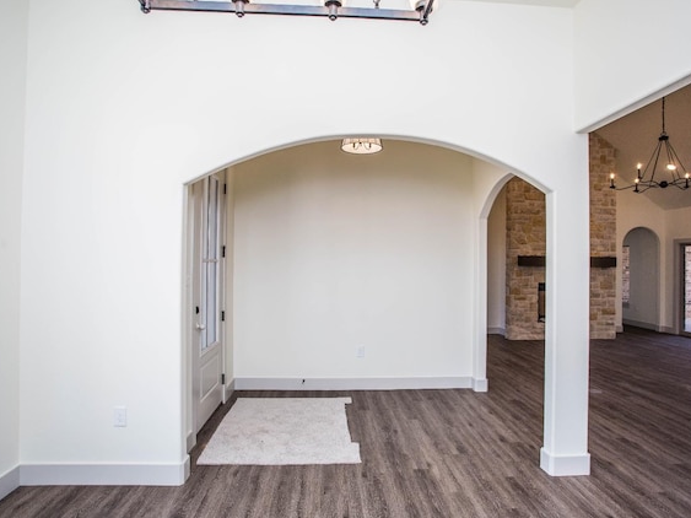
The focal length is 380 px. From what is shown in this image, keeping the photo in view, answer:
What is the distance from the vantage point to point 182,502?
2363 mm

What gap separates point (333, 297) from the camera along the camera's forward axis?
445 cm

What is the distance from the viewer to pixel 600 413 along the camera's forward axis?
3.78 meters

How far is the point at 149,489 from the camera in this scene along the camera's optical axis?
2510 mm

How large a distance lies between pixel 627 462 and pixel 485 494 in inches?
50.2

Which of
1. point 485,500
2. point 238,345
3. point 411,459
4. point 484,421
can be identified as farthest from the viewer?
point 238,345

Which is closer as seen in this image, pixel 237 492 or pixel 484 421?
pixel 237 492

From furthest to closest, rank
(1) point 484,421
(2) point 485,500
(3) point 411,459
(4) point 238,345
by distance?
(4) point 238,345
(1) point 484,421
(3) point 411,459
(2) point 485,500

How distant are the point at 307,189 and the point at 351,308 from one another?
1466mm

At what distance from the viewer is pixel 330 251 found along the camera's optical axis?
4.44m

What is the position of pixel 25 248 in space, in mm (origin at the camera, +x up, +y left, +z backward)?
(68, 2091, -2562)

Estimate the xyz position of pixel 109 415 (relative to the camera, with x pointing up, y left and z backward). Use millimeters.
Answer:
(-1036, 1558, -2581)

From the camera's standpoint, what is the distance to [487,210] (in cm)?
429

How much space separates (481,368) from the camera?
14.4 feet

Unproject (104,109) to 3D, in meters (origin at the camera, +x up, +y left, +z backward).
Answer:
(0.99, 1.60, -2.60)

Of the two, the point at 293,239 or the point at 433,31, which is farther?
the point at 293,239

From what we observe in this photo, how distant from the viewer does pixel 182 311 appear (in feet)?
8.57

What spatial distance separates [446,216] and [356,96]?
2.23 m

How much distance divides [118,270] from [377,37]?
93.0 inches

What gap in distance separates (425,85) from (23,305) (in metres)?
3.05

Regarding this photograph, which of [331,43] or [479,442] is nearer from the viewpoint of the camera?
[331,43]

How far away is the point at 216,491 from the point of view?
2472mm

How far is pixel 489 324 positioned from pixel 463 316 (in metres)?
4.24
